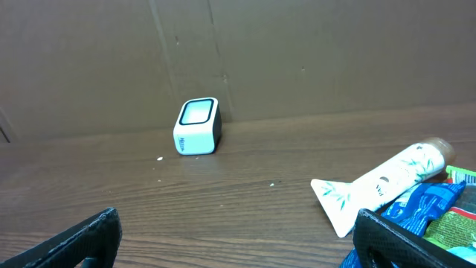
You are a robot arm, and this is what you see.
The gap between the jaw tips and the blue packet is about twenty-six centimetres.
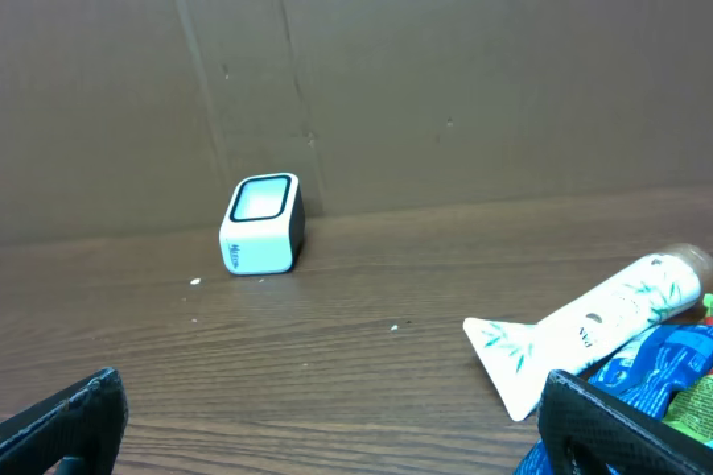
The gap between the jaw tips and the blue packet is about twenty-six centimetres.
